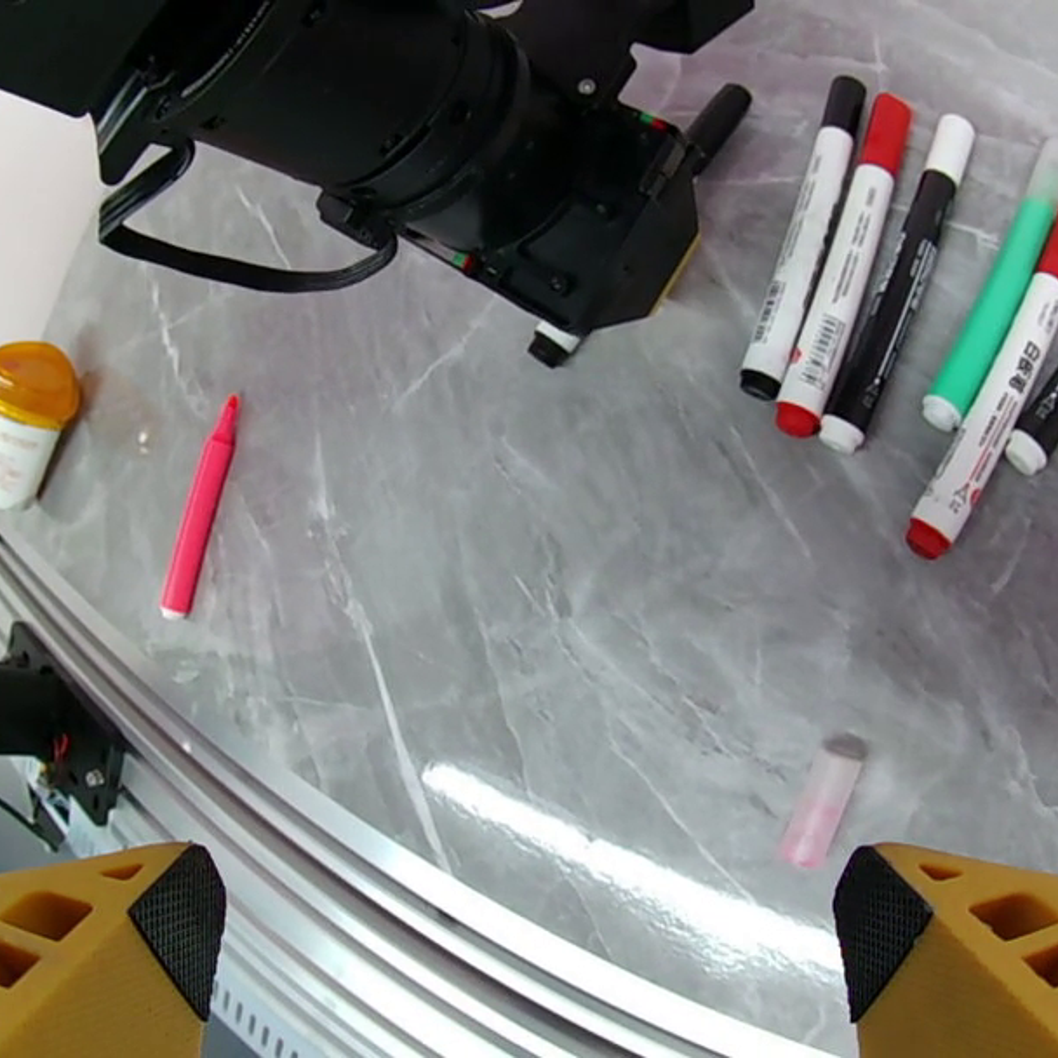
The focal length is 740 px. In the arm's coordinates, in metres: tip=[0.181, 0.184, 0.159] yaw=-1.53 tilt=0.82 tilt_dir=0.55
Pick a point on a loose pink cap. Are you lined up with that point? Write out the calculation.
Loose pink cap: at (820, 801)
Going straight down, the gripper lands at: (756, 770)
Error right in the picture ~ 0.023 m
Error up in the picture ~ -0.010 m
Picture right, in the arm's axes = (cos(yaw), sin(yaw)) = (cos(-1.53), sin(-1.53)) = (0.041, -0.999)
Picture up, in the arm's axes = (-sin(yaw), cos(yaw)) = (0.999, 0.041)
Move = error right * picture right + error up * picture up = 0.023 * (0.041, -0.999) + (-0.010) * (0.999, 0.041) = (-0.009, -0.023) m
Target = tip + move = (0.181, 0.184) + (-0.009, -0.023) = (0.172, 0.161) m
Distance to move = sqrt((-0.009)**2 + (-0.023)**2) = 0.025 m
Lined up (within 0.02 m)? 0.025 >= 0.02, so no
